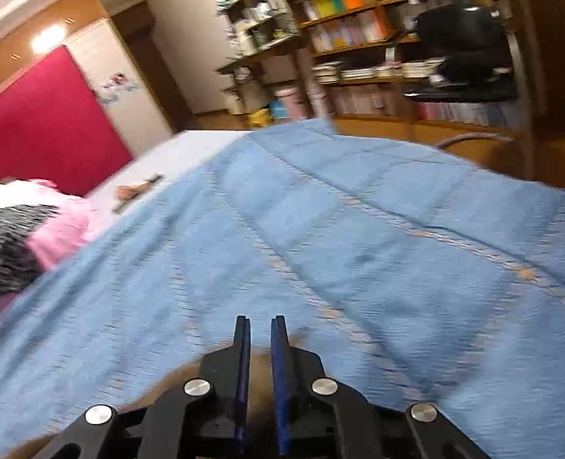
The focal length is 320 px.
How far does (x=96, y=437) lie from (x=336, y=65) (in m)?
2.498

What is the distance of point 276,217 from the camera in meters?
0.465

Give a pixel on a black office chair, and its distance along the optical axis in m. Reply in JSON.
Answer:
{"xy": [461, 49], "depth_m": 1.028}

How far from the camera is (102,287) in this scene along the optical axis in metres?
0.536

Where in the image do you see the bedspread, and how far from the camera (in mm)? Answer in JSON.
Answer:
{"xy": [391, 270], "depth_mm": 287}

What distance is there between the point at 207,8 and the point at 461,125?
321.2 cm

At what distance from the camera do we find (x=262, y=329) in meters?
0.309

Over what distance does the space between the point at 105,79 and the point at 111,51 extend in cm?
38.2

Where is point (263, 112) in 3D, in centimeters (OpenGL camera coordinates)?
(-19.3, 126.2, -325.1)

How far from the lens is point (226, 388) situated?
83 millimetres

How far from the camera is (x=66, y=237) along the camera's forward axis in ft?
3.689

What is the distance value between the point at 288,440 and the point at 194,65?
5.216 meters

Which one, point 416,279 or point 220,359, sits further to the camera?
point 416,279

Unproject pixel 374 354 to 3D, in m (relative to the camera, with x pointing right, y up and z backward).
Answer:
(0.072, -0.094, -0.221)

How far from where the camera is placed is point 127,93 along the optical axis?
10.748 feet

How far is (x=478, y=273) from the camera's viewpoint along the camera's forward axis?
227 mm

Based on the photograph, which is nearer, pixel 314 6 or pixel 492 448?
pixel 492 448

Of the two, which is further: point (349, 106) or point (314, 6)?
point (349, 106)

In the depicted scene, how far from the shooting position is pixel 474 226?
26.5 cm
